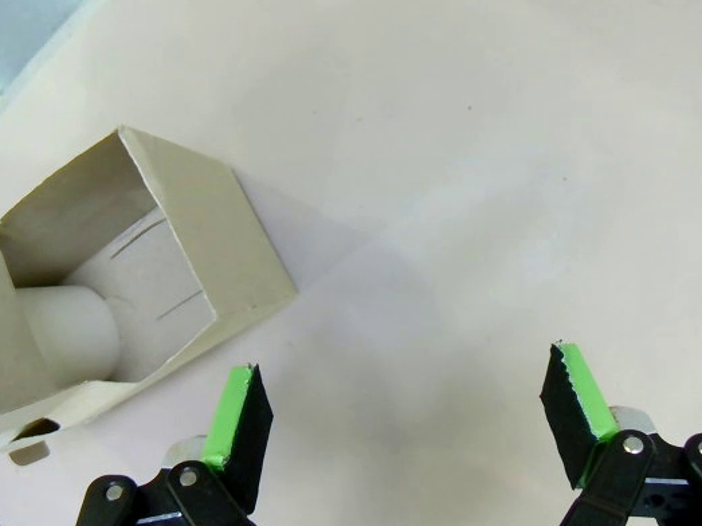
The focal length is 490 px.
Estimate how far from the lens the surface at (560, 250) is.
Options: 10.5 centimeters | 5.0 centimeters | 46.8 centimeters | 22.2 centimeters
22.2 centimeters
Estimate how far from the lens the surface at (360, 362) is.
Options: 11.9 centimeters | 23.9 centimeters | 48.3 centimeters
23.9 centimeters
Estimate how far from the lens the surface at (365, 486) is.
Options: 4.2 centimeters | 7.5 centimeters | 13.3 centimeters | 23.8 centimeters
23.8 centimeters
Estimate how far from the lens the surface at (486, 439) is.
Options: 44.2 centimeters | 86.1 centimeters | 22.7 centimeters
22.7 centimeters
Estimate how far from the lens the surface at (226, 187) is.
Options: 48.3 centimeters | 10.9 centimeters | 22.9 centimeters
22.9 centimeters
